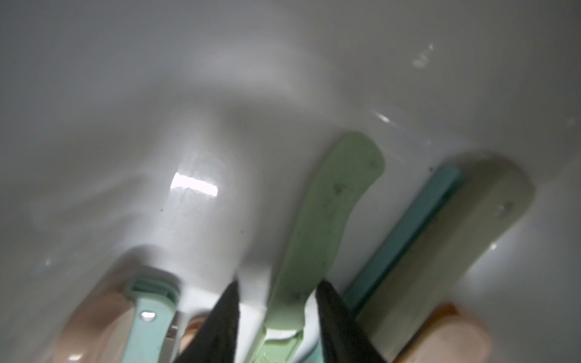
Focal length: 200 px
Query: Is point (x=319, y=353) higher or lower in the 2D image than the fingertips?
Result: Lower.
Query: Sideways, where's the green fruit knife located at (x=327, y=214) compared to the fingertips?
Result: 0.6 in right.
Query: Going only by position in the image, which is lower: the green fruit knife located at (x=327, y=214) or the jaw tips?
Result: The jaw tips.
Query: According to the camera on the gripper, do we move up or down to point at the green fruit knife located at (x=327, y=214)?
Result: Up.
